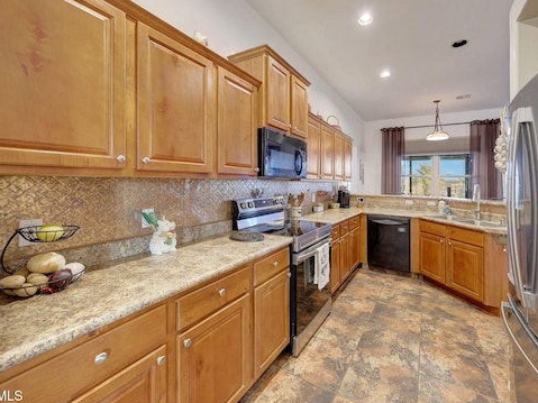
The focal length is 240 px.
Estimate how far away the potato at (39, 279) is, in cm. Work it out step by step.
Endpoints: (26, 277), (48, 280)
True size ≈ 8.3 cm
Apparent size = sqrt((48 - 26)^2 + (280 - 277)^2) = 22 px
Distance from the camera = focal length * true size / apparent size = 240 * 8.3 / 22 = 90.5 cm
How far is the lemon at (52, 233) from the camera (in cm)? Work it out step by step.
Endpoints: (36, 234), (64, 231)
True size ≈ 11.4 cm
Apparent size = sqrt((64 - 36)^2 + (234 - 231)^2) = 28 px
Distance from the camera = focal length * true size / apparent size = 240 * 11.4 / 28 = 97.7 cm
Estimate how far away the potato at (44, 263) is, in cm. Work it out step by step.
Endpoints: (26, 266), (66, 260)
True size ≈ 15.9 cm
Apparent size = sqrt((66 - 26)^2 + (266 - 260)^2) = 40 px
Distance from the camera = focal length * true size / apparent size = 240 * 15.9 / 40 = 95.4 cm
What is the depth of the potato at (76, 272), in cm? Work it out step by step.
Endpoints: (68, 263), (79, 278)
True size ≈ 7.8 cm
Apparent size = sqrt((79 - 68)^2 + (278 - 263)^2) = 19 px
Distance from the camera = focal length * true size / apparent size = 240 * 7.8 / 19 = 98.5 cm
